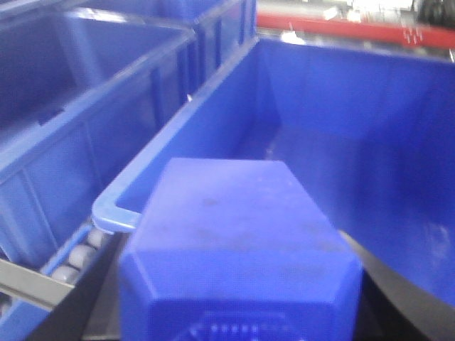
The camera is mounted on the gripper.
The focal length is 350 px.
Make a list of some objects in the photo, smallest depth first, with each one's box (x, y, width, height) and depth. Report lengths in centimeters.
blue plastic bin: [92, 40, 363, 266], 63.9 cm
blue plastic bin: [0, 9, 196, 259], 81.3 cm

